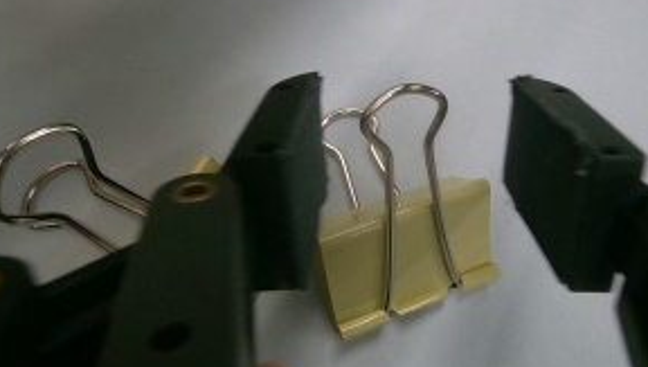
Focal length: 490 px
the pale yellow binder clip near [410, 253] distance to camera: 11 cm
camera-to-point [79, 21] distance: 14 cm
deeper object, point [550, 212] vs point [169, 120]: Point [169, 120]
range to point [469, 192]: 11 cm
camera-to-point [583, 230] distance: 8 cm
